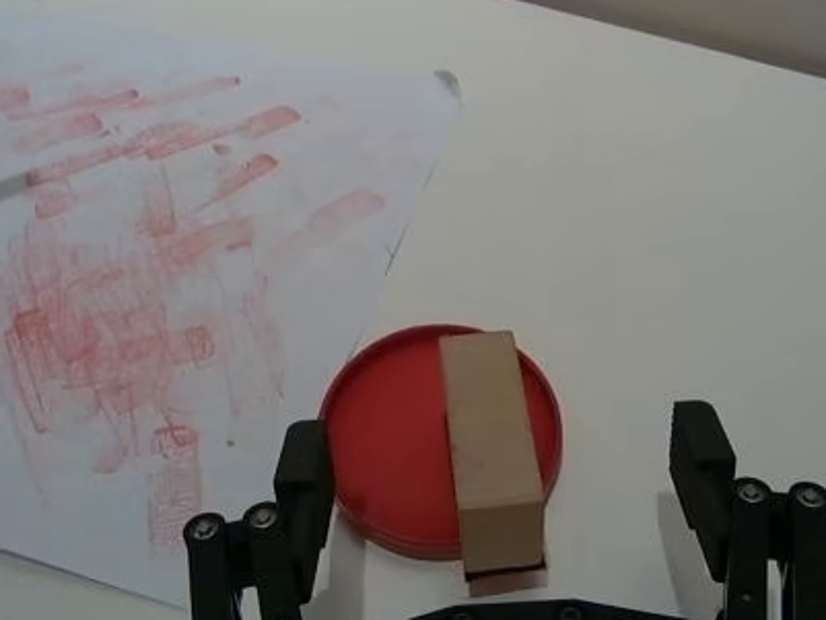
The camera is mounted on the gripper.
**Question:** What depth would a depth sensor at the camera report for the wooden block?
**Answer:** 170 millimeters

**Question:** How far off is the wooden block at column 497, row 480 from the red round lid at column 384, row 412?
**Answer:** 65 millimeters

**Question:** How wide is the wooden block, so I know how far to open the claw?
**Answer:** 18 millimeters

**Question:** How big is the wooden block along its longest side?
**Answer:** 54 millimeters

